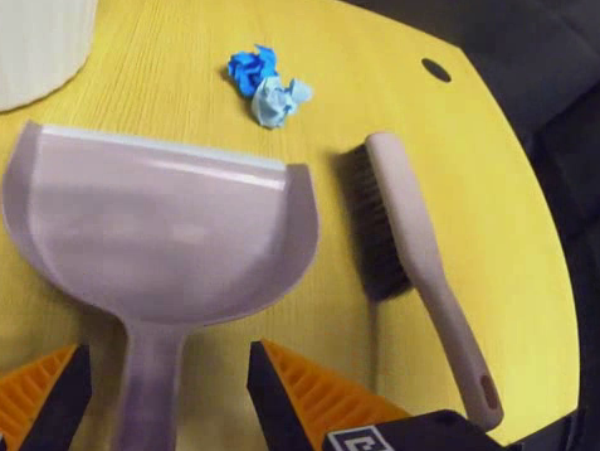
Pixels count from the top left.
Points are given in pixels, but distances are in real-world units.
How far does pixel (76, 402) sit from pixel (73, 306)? 6.3 centimeters
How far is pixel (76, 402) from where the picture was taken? 11.3 centimeters
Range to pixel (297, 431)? 9.6 centimeters
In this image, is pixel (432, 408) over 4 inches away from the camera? yes
